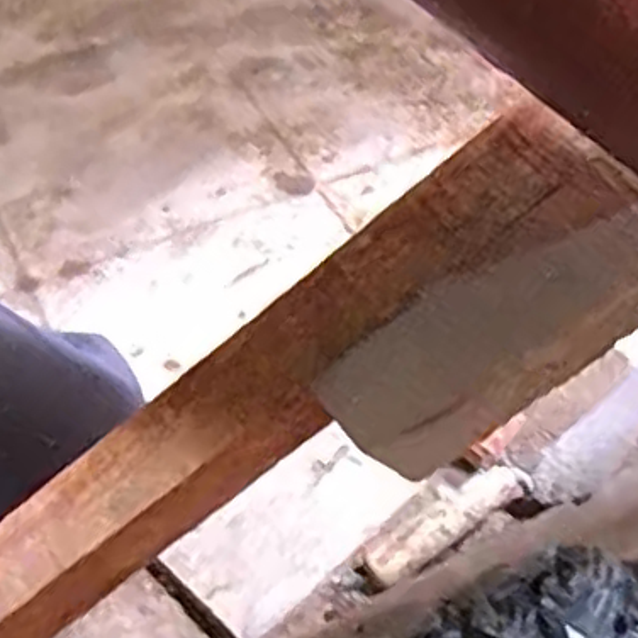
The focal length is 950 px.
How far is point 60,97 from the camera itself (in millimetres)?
1001

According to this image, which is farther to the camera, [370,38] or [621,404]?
[370,38]

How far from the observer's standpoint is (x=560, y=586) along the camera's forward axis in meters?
0.575

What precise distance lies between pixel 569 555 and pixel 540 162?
0.358 m

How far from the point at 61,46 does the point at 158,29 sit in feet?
0.359

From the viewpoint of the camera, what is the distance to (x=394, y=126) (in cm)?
100.4

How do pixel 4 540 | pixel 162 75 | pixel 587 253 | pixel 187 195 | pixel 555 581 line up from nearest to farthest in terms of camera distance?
pixel 587 253 → pixel 4 540 → pixel 555 581 → pixel 187 195 → pixel 162 75

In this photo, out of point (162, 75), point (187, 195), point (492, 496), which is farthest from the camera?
point (162, 75)

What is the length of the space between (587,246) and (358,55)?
81.6 cm

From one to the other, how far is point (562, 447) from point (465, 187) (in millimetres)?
497

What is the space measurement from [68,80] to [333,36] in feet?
0.967

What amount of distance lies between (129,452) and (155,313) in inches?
21.54

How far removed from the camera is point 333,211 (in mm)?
925

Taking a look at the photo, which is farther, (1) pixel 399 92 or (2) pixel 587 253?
(1) pixel 399 92

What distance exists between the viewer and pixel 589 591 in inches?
22.49

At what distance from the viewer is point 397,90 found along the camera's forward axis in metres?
1.037

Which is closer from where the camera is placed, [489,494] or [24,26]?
[489,494]

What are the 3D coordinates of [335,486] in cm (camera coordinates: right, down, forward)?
(1.2, 12.8, 73.2)

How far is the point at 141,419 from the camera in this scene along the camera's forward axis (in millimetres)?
338

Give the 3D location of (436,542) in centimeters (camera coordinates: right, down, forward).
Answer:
(8.5, 16.2, 69.2)

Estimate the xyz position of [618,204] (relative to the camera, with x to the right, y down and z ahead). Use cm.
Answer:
(9.0, -3.4, 29.0)

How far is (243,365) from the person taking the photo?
0.327 meters

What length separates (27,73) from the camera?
3.344 ft
